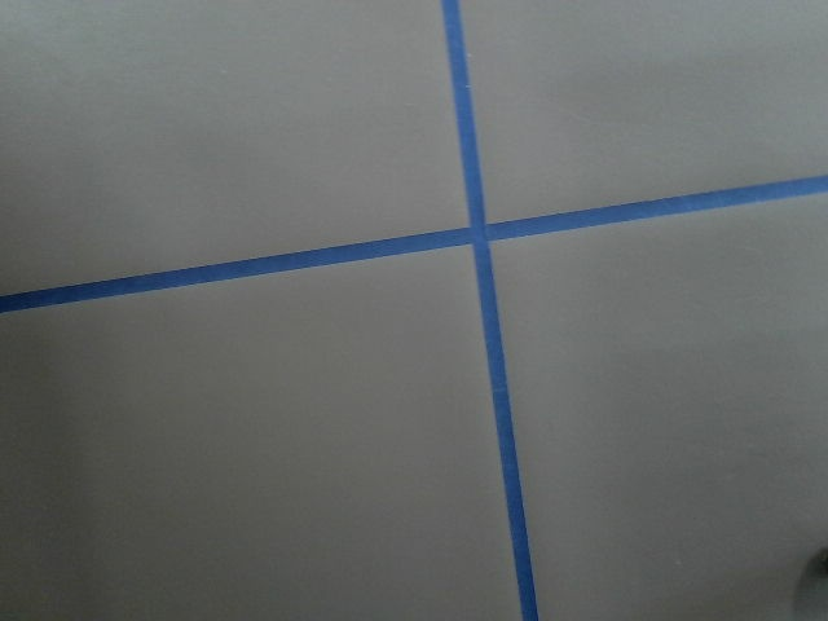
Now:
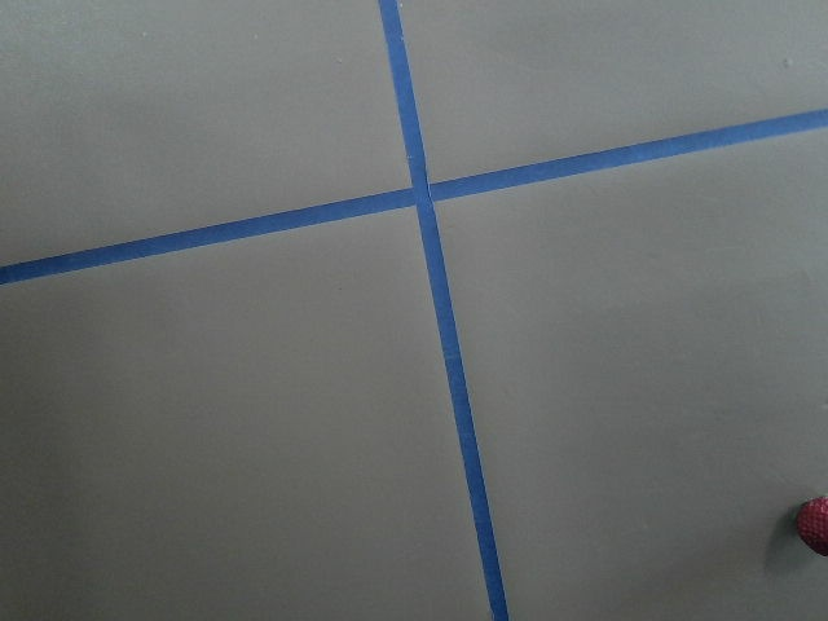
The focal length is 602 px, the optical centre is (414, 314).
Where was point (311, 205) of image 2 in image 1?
[372, 239]
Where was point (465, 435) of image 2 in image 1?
[508, 466]
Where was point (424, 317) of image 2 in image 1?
[475, 351]
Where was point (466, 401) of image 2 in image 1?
[511, 433]
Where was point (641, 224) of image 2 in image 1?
[687, 271]
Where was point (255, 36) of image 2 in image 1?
[328, 78]
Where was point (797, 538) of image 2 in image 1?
[826, 580]
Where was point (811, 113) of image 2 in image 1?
out of view
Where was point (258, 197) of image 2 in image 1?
[322, 229]
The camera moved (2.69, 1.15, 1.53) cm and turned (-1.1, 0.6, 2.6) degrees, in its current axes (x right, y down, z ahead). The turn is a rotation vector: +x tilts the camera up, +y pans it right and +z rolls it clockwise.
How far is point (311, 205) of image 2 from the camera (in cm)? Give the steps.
Match in image 1: (372, 239)
Lens distortion: small
Corrected for the turn = (372, 239) rotated by (1.1, -0.6, -2.6) degrees = (362, 229)
Parallax in x = 362 - 311 = 51 px
Pixels from centre = 362 - 414 = -52 px
Depth = (focal length × move right - pixels from centre × move ahead) / parallax = (602 × 2.69 - (-52) × 1.53) / 51 = (1619.38 - (-79.56)) / 51 = 1698.94 / 51 = 33.3 cm
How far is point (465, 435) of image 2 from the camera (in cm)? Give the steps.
Match in image 1: (508, 466)
Lens distortion: small
Corrected for the turn = (508, 466) rotated by (1.1, -0.6, -2.6) degrees = (508, 449)
Parallax in x = 508 - 465 = 43 px
Pixels from centre = 508 - 414 = 94 px
Depth = (focal length × move right - pixels from centre × move ahead) / parallax = (602 × 2.69 - 94 × 1.53) / 43 = (1619.38 - 143.82) / 43 = 1475.56 / 43 = 34.3 cm
